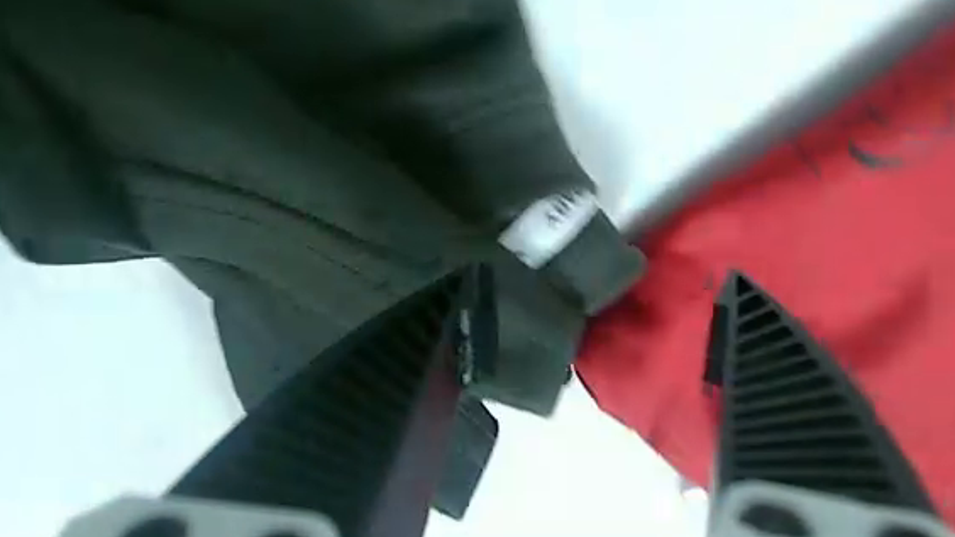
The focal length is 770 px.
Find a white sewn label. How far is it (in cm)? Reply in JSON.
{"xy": [554, 219], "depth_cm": 16.4}
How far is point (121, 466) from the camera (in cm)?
21.5
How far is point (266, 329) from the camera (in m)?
0.18
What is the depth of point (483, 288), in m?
0.13
